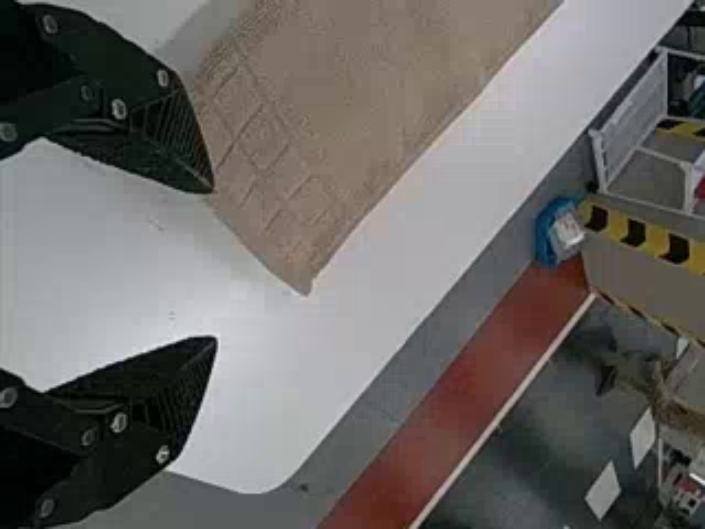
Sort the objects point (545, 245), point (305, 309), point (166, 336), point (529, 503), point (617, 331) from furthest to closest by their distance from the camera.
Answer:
point (529, 503)
point (617, 331)
point (545, 245)
point (305, 309)
point (166, 336)

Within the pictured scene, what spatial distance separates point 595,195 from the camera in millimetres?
2285

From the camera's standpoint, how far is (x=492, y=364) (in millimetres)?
2522

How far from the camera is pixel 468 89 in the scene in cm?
36.9

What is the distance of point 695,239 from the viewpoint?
6.375ft

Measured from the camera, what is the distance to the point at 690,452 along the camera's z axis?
6.987m

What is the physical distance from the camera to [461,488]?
9.888 feet

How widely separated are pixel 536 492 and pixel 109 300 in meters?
4.745

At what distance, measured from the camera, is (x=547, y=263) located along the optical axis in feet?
7.264

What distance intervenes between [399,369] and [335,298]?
5.441 feet

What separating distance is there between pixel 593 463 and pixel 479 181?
5.850 m

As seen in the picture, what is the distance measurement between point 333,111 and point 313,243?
0.090m

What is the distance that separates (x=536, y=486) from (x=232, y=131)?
4.637 metres

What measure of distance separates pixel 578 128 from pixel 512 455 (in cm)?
333.3

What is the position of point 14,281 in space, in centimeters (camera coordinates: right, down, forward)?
(-17.7, 0.9, 26.3)

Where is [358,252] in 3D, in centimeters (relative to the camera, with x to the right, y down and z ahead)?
(0.5, -1.0, 39.8)

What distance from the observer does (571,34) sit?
0.443 metres

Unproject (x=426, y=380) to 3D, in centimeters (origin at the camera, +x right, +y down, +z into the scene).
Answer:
(34.0, 52.7, 216.6)

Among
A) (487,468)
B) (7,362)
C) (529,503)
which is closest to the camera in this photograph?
(7,362)

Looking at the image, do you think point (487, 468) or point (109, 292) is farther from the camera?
point (487, 468)

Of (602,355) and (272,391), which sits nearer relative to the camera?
(272,391)

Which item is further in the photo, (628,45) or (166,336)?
(628,45)

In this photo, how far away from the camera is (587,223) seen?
229.1 centimetres
